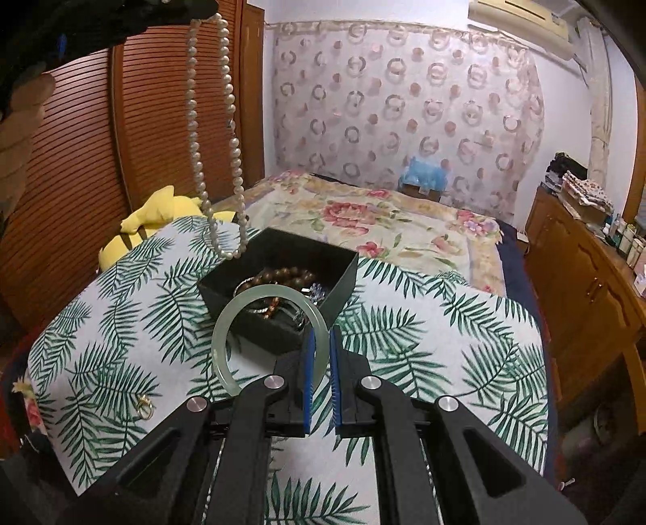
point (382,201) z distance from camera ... 1.26 metres
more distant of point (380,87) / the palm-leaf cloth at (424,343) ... point (380,87)
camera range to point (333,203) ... 1.23 metres
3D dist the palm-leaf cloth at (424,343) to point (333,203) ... 1.08 metres
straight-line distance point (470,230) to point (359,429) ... 1.27 metres
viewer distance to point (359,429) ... 0.07 metres
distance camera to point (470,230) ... 1.07 metres
